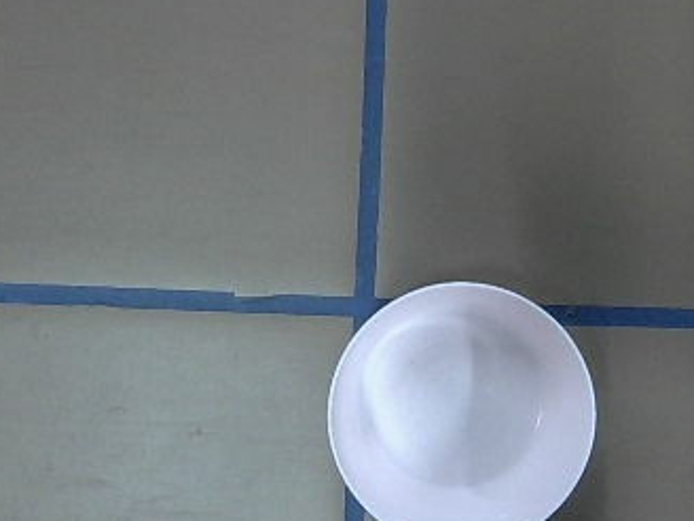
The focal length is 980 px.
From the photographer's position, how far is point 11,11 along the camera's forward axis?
0.487 meters

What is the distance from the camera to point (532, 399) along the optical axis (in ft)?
1.544

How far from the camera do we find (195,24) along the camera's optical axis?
1.585 ft

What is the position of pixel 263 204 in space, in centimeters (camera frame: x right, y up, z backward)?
(-4.1, 2.8, -48.3)

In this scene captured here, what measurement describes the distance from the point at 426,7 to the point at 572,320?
16.9cm

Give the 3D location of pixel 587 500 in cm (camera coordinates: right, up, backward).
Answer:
(11.8, -11.8, -47.9)

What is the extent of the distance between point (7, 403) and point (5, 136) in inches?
5.16

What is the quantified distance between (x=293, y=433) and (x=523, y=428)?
113 mm

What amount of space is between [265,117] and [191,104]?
0.037 metres

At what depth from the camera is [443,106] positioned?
0.479 m

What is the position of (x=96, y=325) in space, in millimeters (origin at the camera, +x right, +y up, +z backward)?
(-123, -32, -487)

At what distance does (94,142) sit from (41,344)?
10.2cm

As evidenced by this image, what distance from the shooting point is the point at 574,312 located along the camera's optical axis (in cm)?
47.8

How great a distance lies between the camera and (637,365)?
1.565 ft

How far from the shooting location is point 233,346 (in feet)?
1.591

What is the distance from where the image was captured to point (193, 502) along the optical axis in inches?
19.18

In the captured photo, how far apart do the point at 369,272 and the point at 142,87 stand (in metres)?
0.143

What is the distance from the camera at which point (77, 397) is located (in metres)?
0.488
